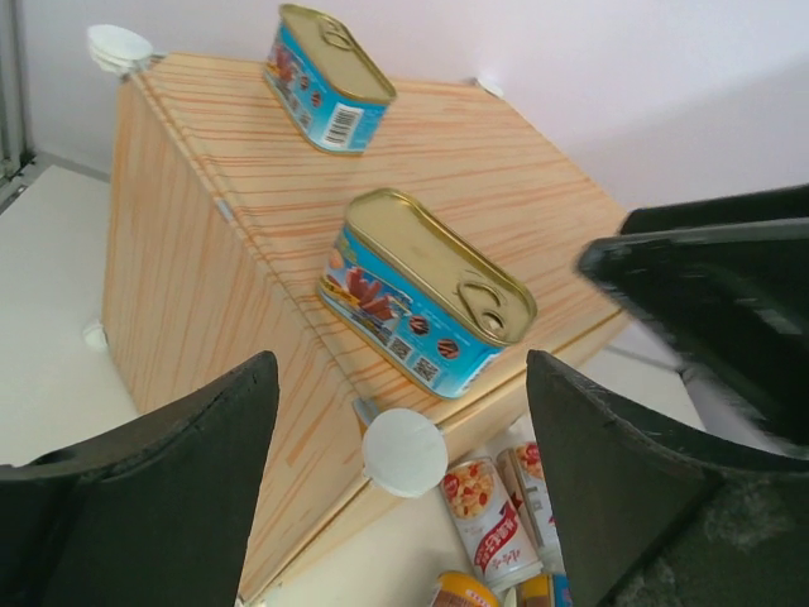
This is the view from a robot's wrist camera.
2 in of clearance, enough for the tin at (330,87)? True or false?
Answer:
false
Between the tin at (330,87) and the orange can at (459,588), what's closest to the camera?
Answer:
the tin
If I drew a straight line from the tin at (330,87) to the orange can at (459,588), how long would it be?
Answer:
approx. 42.2 cm
